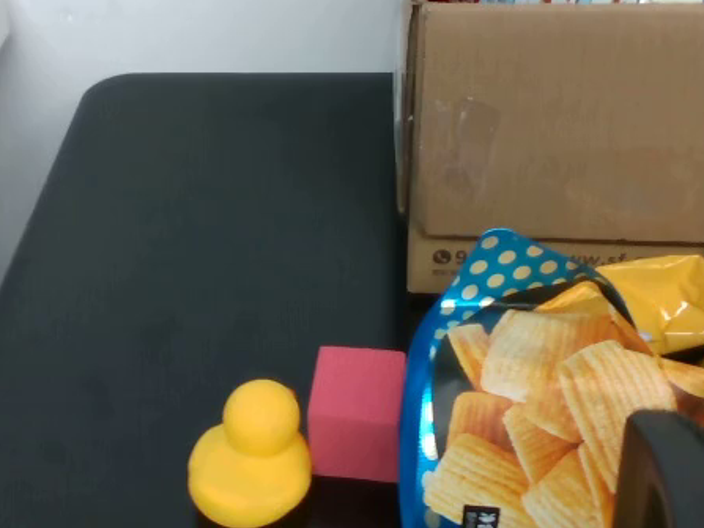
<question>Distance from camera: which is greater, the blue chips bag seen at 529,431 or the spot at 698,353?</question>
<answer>spot at 698,353</answer>
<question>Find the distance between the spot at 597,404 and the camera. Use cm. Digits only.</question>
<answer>28.3</answer>
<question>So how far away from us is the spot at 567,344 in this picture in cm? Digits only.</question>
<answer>30.3</answer>
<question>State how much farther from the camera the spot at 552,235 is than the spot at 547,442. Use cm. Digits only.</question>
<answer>8.2</answer>
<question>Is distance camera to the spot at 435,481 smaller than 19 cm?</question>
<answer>No.</answer>
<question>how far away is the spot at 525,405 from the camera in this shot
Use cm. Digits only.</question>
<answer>28.8</answer>
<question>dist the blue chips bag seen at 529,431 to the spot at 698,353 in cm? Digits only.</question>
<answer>9.3</answer>
